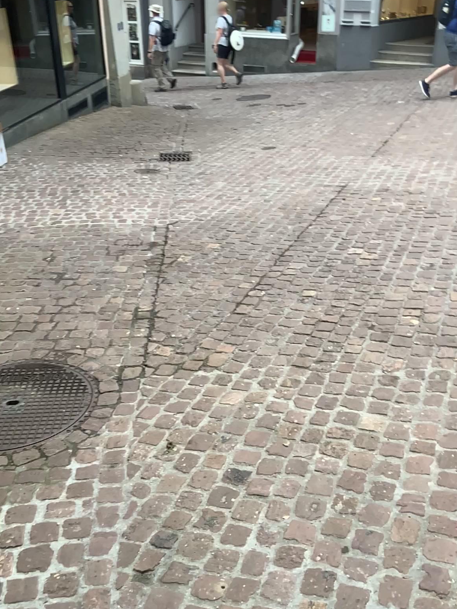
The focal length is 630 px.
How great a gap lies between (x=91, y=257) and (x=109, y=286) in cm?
58

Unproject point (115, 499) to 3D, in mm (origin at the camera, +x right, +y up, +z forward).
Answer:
(-401, -692, 2236)

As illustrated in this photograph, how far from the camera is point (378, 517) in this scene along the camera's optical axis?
2.01 metres

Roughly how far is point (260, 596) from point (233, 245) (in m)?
3.10

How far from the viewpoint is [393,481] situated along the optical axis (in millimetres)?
2153

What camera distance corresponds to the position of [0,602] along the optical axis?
6.07ft

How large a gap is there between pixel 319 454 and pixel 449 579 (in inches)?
26.8

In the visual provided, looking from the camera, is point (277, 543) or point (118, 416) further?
point (118, 416)

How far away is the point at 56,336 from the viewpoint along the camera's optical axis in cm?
341

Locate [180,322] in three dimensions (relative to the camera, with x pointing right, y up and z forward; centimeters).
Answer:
(-27, -10, 352)

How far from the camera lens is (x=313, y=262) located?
13.6ft

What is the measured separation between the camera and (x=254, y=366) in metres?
2.99

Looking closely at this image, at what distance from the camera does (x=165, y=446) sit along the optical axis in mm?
2498

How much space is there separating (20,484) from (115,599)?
2.21 feet

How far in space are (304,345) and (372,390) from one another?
1.72 feet

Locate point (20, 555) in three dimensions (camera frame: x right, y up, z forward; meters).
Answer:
(-0.66, -0.80, 2.01)

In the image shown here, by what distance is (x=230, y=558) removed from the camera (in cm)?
194

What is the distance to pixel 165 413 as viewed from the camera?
2.71 metres

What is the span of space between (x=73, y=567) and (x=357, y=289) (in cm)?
229
